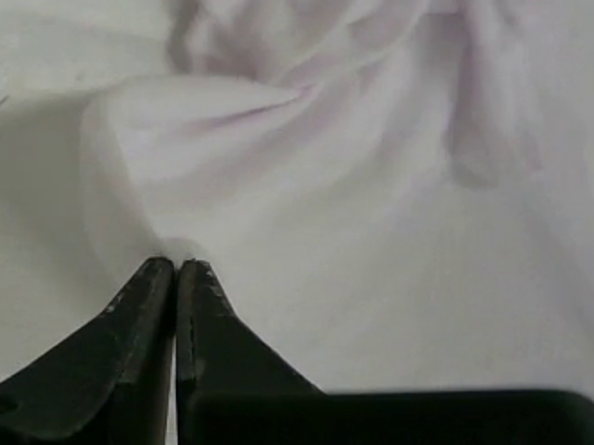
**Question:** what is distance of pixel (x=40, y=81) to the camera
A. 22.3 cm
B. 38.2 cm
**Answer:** A

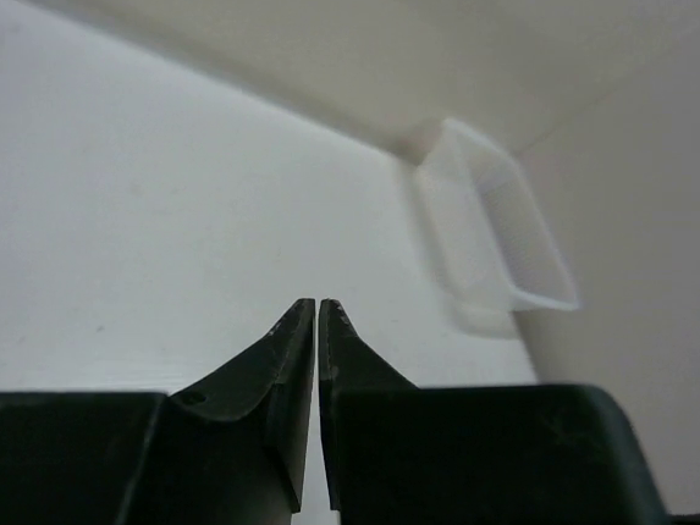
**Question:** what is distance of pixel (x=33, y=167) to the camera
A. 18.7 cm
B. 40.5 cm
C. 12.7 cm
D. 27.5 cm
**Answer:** B

